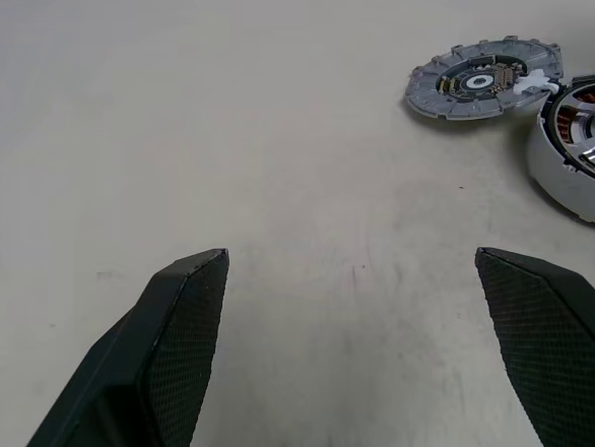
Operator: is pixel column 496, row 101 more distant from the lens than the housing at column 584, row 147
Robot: Yes
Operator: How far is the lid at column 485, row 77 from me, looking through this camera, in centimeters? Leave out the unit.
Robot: 24.5
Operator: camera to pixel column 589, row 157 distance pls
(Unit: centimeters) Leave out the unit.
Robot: 18.6
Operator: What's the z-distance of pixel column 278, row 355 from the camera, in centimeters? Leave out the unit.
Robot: 18.1
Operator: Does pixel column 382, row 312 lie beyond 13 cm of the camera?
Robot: Yes
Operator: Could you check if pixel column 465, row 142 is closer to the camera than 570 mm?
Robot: Yes
